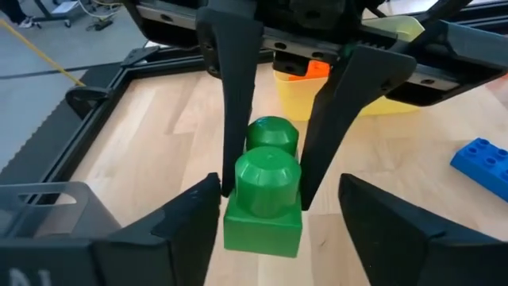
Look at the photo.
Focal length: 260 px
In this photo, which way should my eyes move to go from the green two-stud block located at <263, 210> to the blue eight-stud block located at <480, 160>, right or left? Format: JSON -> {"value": "right"}
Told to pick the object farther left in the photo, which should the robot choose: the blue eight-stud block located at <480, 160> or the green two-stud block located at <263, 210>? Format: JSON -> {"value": "the green two-stud block"}
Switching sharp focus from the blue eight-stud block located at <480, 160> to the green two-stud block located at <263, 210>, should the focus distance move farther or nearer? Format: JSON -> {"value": "nearer"}
